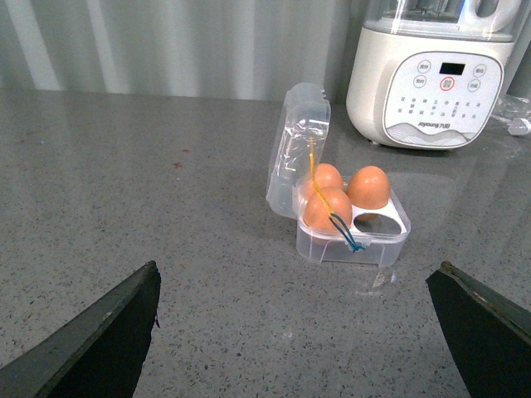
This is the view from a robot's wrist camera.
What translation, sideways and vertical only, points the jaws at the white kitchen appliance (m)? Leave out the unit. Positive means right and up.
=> [0.209, 0.021]
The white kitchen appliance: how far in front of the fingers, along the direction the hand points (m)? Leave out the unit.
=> 0.386
